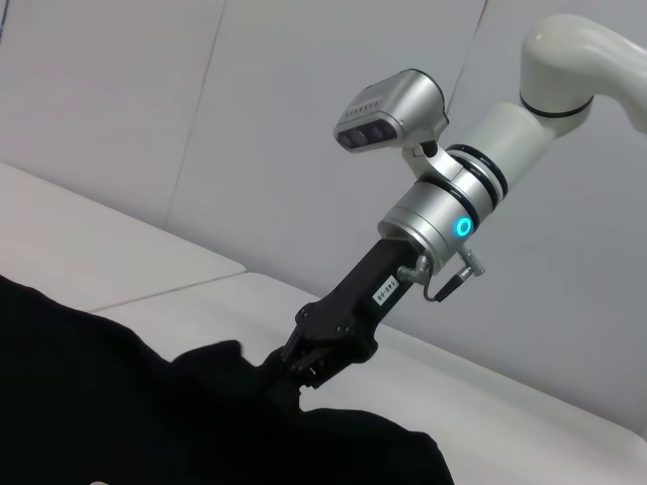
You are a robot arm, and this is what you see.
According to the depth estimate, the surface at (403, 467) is 47.9 cm from the camera.
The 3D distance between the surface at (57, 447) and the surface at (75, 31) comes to 81.7 cm.
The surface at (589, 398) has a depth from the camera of 85.4 cm.
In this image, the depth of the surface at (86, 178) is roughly 104.4 cm.
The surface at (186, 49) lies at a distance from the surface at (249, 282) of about 38.1 cm.
